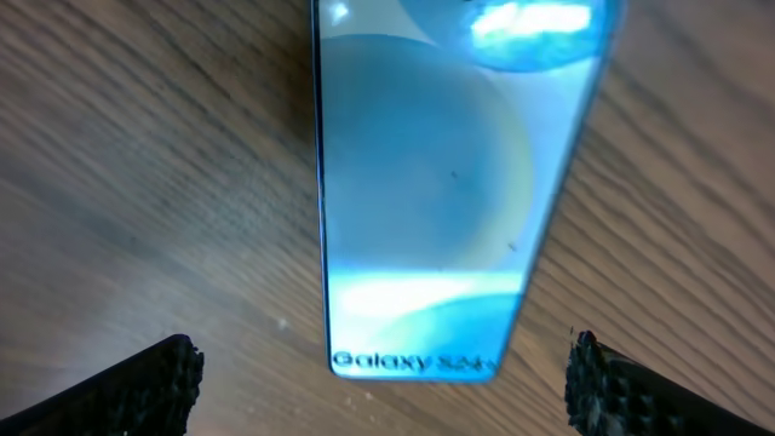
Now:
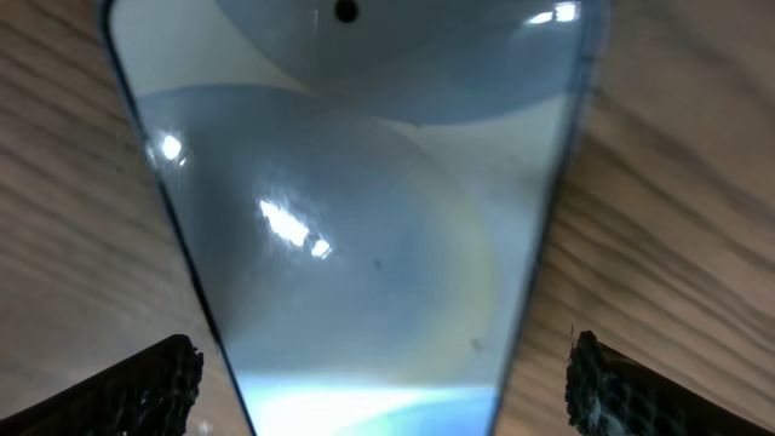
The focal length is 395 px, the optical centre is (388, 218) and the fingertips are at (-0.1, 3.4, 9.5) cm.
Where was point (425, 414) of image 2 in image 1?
[464, 309]
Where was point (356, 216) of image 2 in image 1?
[440, 139]
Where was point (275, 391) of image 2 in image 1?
[351, 285]
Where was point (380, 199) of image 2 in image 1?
[459, 127]
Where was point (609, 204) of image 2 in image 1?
[614, 144]
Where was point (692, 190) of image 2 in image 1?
[669, 139]
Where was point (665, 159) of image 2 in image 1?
[653, 113]
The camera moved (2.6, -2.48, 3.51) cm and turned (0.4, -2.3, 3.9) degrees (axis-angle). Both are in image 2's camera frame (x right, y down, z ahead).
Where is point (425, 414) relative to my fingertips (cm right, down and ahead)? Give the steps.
In image 1: (464, 309)
Lens distortion: small
With the camera's turn undone = (464, 309) rotated by (-0.4, 2.3, -3.9) degrees = (487, 307)
Disparity in y = 307 − 414 = -107 px
Pixels from centre = 307 − 218 = 89 px
Depth = (focal length × move down − pixels from centre × move ahead) / disparity = (395 × (-2.48) − 89 × 3.51) / (-107) = (-979.6 − 312.39) / (-107) = -1291.99 / (-107) = 12.1 cm
Right of the camera = (x − centre x) × depth / focal length = (425 − 388) × 12.1 / 395 = 1.1 cm
Down from the camera = (y − centre y) × depth / focal length = (414 − 218) × 12.1 / 395 = 6.0 cm
Offset = (right, down, depth) − fingertips = (1.1, 6.0, 12.1) − (-0.1, 3.4, 9.5) = (1.2, 2.6, 2.6) cm
Between the fingers? no
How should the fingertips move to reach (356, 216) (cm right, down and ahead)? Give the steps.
In image 1: (440, 139)
Lens distortion: small
With the camera's turn undone = (440, 139) rotated by (-0.4, 2.3, -3.9) degrees = (451, 138)
Disparity in x = 451 − 356 = 95 px
Pixels from centre = 451 − 388 = 63 px
Depth = (focal length × move right − pixels from centre × move ahead) / disparity = (395 × 2.6 − 63 × 3.51) / 95 = (1027 − 221.13) / 95 = 805.87 / 95 = 8.5 cm
Right of the camera = (x − centre x) × depth / focal length = (356 − 388) × 8.5 / 395 = -0.7 cm
Down from the camera = (y − centre y) × depth / focal length = (216 − 218) × 8.5 / 395 = 0.0 cm
Offset = (right, down, depth) − fingertips = (-0.7, 0.0, 8.5) − (-0.1, 3.4, 9.5) = (-0.6, -3.4, -1.0) cm
Between the fingers? no
